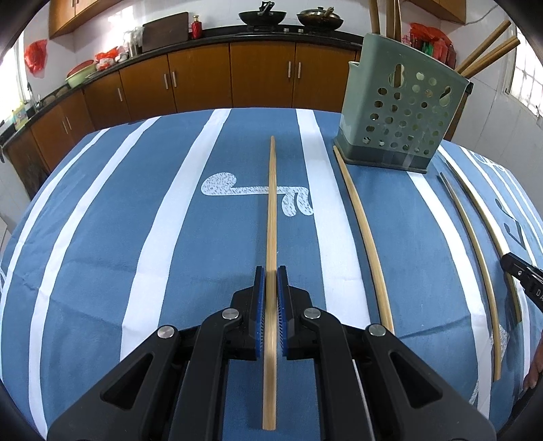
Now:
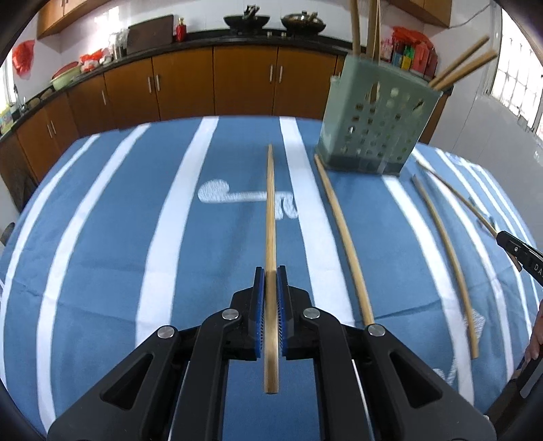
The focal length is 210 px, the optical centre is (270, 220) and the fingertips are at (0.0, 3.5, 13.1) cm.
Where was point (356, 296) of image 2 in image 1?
[377, 311]
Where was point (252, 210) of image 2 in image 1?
[258, 205]
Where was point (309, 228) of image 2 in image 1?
[326, 228]
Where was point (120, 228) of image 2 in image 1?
[117, 222]
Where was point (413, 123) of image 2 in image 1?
[440, 113]
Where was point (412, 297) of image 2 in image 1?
[439, 313]
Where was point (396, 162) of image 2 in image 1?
[422, 156]
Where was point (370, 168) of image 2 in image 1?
[394, 163]
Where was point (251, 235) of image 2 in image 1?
[257, 233]
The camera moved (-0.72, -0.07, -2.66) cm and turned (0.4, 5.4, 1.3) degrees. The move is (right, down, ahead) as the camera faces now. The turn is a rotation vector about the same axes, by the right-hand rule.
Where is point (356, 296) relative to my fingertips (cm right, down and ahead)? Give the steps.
Same point in image 1: (377, 311)
Lens distortion: too large to triangulate
Depth ~ 14.6 cm
Right of the camera ~ 6.7 cm
Down from the camera ~ 5.9 cm
From the fingertips = (right, down, depth) - fingertips = (6.7, 5.9, 14.6) - (0.0, 3.5, 13.1) = (6.7, 2.4, 1.5) cm
Is that point where the fingertips would close? no
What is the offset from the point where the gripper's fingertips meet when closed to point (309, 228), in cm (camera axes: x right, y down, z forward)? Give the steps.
Same point in image 1: (326, 228)
Lens distortion: small
Corrected for the turn = (326, 228) rotated by (-0.4, -5.4, -1.3) degrees = (305, 228)
Disparity in x = 305 - 309 = -4 px, too small to triangulate
Depth ~ 18.7 cm
Right of the camera = (x - centre x) * depth / focal length = (309 - 270) * 18.7 / 210 = 3.5 cm
Down from the camera = (y - centre y) * depth / focal length = (228 - 220) * 18.7 / 210 = 0.7 cm
From the fingertips = (right, down, depth) - fingertips = (3.5, 0.7, 18.7) - (0.0, 3.5, 13.1) = (3.5, -2.8, 5.6) cm
Is that point where the fingertips would close? no
